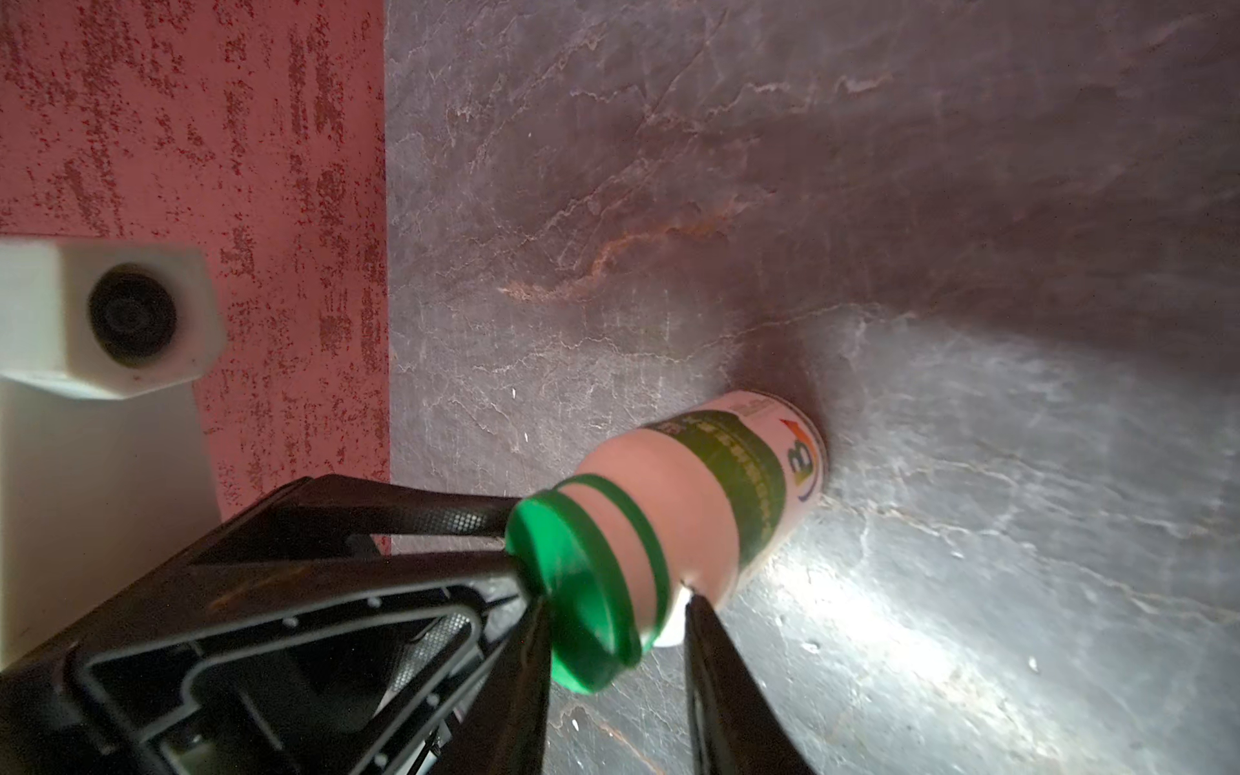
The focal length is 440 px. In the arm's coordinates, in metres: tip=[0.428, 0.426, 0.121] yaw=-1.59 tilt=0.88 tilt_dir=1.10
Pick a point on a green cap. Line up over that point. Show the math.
Green cap: pixel (553, 539)
Going straight down, the gripper lands at: (608, 625)
Offset right in the image ≈ -0.009 m
Offset up in the image ≈ 0.018 m
Image right, in the arm's axes = (cos(yaw), sin(yaw)) = (cos(-1.59), sin(-1.59)) = (-0.019, -1.000)
Image up, in the arm's axes = (-sin(yaw), cos(yaw)) = (1.000, -0.019)
Move = offset right * image right + offset up * image up = -0.009 * (-0.019, -1.000) + 0.018 * (1.000, -0.019) = (0.018, 0.009) m
Target = tip + move = (0.428, 0.426) + (0.018, 0.009) = (0.446, 0.435) m
Length of the move = sqrt(0.018^2 + 0.009^2) = 0.02012 m
Lined up before moving (within 0.02 m)? 0.02012 >= 0.02, so no
